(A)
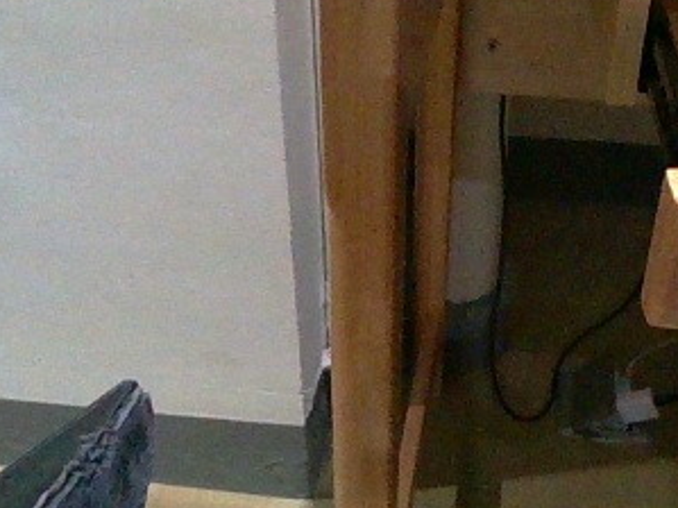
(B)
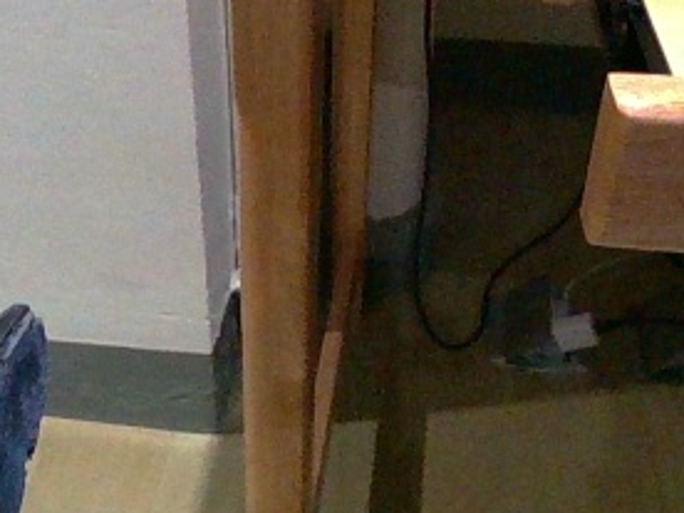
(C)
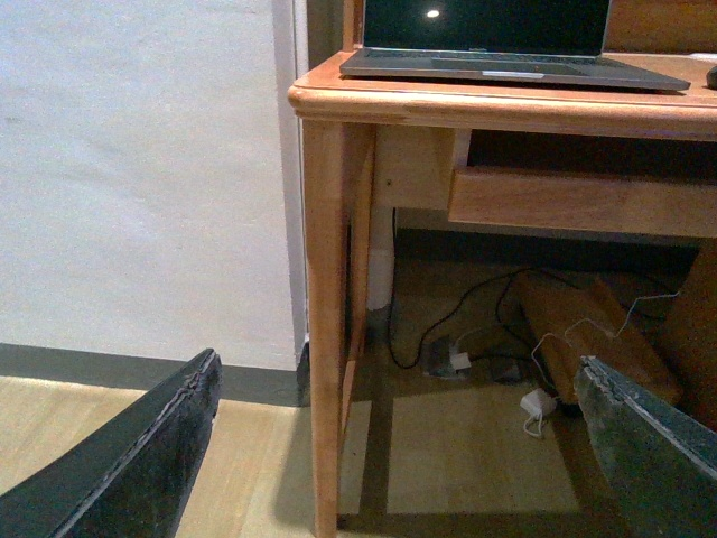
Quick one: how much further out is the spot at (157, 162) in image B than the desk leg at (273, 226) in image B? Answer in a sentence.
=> Along the viewing axis, the spot at (157, 162) in image B lies beyond the desk leg at (273, 226) in image B by 32.4 cm.
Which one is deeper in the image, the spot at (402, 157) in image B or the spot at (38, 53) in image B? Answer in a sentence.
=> Of the pair the spot at (38, 53) in image B and the spot at (402, 157) in image B, the one farther out is the spot at (402, 157) in image B.
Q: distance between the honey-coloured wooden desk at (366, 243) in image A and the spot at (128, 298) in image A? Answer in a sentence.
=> The honey-coloured wooden desk at (366, 243) in image A and the spot at (128, 298) in image A sit about 46.7 cm from each other.
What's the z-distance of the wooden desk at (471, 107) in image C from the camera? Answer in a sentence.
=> Along the camera's viewing axis, the wooden desk at (471, 107) in image C is 34.2 cm out.
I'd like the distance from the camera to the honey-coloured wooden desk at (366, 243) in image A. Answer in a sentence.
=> The distance from the camera to the honey-coloured wooden desk at (366, 243) in image A is 47.7 cm.
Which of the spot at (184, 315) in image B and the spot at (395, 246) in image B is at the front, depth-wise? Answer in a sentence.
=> Between the spot at (184, 315) in image B and the spot at (395, 246) in image B, the one closer to the camera is the spot at (184, 315) in image B.
